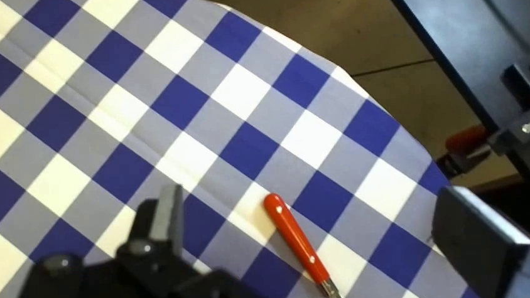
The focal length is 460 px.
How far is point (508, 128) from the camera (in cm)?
36.8
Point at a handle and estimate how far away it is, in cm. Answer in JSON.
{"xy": [277, 209], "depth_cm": 41.0}
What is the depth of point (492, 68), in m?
0.422
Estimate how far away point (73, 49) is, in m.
0.465
